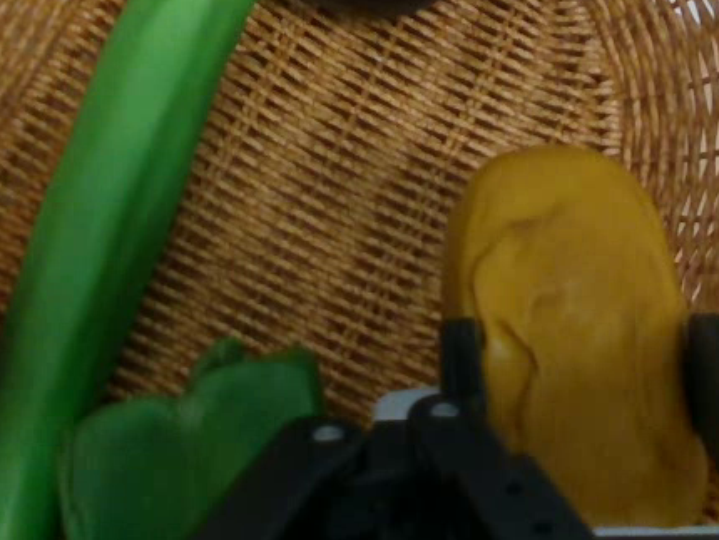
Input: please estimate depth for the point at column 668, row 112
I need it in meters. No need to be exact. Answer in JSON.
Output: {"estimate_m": 0.30}
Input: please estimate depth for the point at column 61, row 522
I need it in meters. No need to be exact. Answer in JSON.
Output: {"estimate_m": 0.27}
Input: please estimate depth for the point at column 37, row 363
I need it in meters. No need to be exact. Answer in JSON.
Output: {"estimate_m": 0.26}
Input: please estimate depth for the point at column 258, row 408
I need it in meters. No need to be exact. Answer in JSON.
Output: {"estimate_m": 0.23}
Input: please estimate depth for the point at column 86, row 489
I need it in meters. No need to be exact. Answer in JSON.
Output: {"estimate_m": 0.22}
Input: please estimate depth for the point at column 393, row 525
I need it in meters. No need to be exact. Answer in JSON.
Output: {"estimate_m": 0.15}
